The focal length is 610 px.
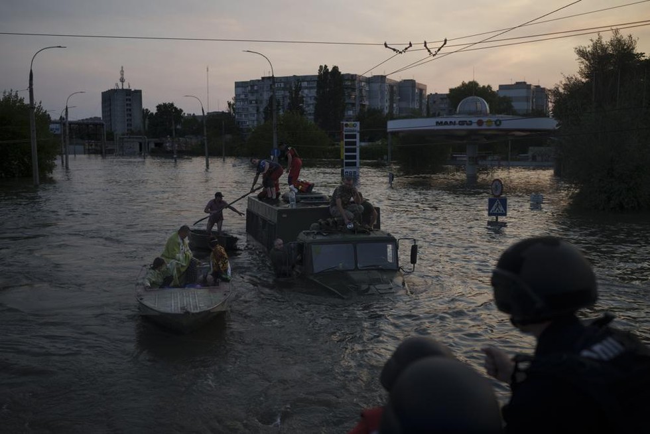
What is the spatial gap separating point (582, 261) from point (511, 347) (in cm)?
959

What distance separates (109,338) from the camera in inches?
480

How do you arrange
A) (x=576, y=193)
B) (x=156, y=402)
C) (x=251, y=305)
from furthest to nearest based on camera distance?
(x=576, y=193), (x=251, y=305), (x=156, y=402)

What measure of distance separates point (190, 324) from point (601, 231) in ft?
70.6

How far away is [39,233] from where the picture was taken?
84.4 feet

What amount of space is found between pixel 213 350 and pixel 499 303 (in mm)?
9200

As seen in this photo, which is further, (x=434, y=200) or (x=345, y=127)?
(x=345, y=127)

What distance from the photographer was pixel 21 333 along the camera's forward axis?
12664mm

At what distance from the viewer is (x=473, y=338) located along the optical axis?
12.0 meters

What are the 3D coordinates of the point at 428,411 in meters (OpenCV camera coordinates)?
(0.32, 0.61, 1.92)

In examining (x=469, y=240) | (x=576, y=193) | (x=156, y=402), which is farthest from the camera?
(x=576, y=193)

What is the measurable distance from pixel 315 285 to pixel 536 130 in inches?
2316

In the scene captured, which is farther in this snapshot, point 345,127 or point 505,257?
point 345,127

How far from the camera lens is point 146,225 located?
28.4m

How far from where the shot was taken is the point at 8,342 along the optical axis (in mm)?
12008

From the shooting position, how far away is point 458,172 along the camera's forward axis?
7662 cm

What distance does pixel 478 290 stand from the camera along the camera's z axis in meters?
15.8

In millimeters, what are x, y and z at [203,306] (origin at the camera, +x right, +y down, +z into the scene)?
(-2280, 1680, 11453)

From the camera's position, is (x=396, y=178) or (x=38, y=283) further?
(x=396, y=178)

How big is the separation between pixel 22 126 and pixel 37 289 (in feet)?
142

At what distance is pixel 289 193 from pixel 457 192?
32190 millimetres

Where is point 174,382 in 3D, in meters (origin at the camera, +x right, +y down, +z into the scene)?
(-2.39, 2.64, 9.69)

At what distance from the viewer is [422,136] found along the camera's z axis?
7306cm
